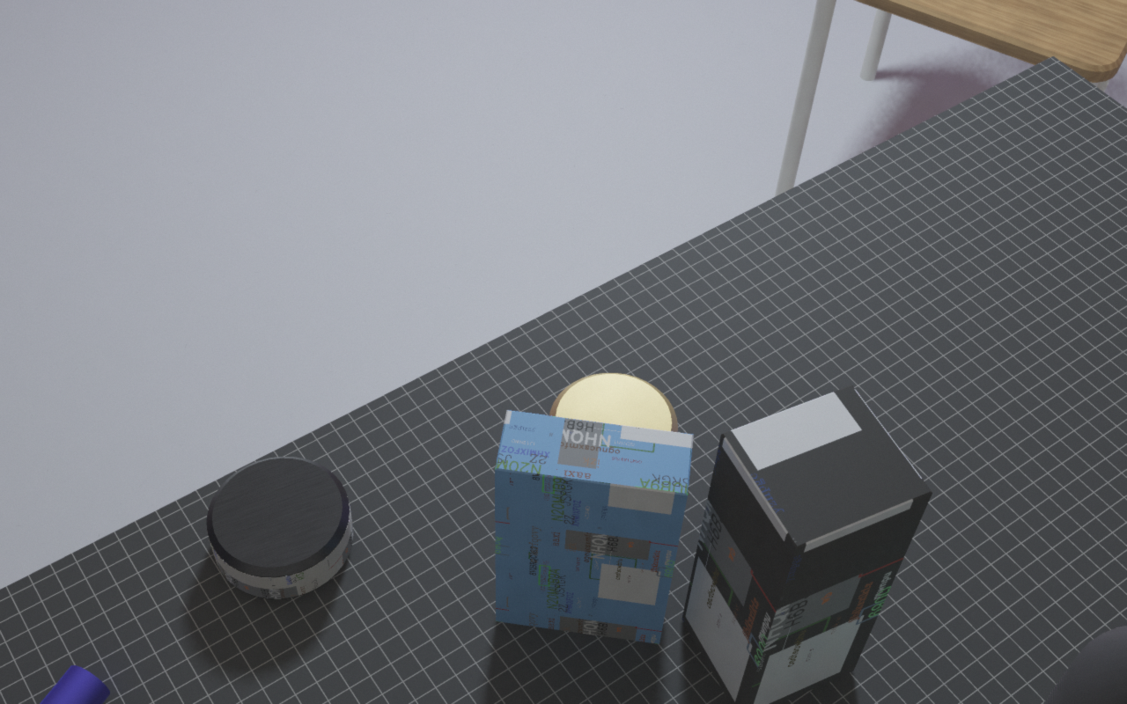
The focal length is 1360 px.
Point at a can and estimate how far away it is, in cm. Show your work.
Pixel: (280, 527)
Endpoints: (211, 547), (350, 508)
Size in pixels = sqrt((350 - 211)^2 + (547 - 508)^2) = 144 px
True size: about 8.4 cm
Distance from the camera = focal length * true size / size in pixels = 1360 * 8.4 / 144 = 79.3 cm
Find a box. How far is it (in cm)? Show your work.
Pixel: (587, 524)
Endpoints: (495, 515), (679, 539)
Size in pixels = sqrt((679 - 495)^2 + (539 - 515)^2) = 186 px
True size: about 9.8 cm
Distance from the camera = focal length * true size / size in pixels = 1360 * 9.8 / 186 = 71.7 cm
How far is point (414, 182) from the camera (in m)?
2.29
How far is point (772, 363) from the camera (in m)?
0.95
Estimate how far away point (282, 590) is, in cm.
80.7
